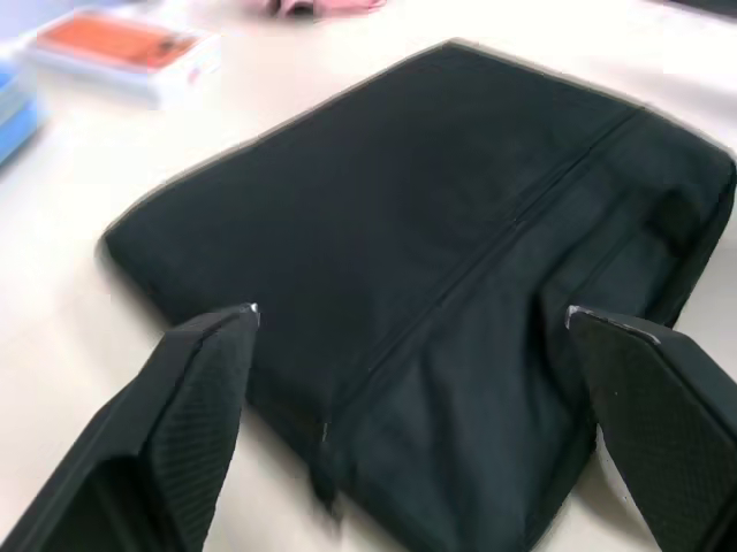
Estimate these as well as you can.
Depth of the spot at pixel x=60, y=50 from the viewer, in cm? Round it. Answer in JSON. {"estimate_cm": 45}
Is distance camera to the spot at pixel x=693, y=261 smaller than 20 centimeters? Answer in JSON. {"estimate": false}
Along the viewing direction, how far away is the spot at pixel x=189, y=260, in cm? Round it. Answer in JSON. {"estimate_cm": 26}
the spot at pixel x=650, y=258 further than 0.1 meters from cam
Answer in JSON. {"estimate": true}
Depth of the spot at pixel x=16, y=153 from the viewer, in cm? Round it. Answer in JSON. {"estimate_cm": 40}
